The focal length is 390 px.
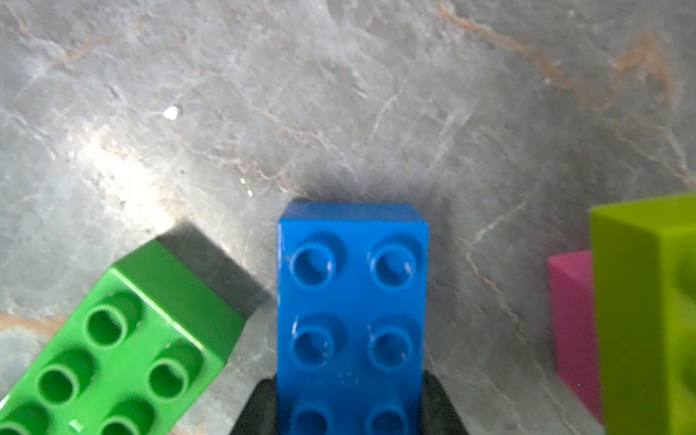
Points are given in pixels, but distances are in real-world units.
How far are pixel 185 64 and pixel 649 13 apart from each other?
0.11 metres

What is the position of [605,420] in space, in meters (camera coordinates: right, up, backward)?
(0.056, -0.040, -0.090)

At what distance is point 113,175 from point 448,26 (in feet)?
0.30

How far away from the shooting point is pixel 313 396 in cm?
8.9

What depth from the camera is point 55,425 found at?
0.299 feet

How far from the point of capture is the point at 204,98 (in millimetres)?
95

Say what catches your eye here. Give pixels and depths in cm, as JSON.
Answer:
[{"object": "pink brick", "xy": [575, 333], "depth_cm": 9.7}, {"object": "oblong blue brick", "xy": [351, 309], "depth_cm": 8.5}]

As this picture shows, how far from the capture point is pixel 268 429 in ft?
0.27

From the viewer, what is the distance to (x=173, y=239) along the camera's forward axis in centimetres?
10.2

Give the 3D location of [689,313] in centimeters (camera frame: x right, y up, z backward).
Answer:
(5.5, -1.4, -6.6)

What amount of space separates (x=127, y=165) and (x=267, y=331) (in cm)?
5.3

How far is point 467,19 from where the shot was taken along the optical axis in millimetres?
91

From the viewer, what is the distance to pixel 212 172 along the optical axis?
99 mm

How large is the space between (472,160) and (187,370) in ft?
0.26

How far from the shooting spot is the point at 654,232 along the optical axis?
0.07 m
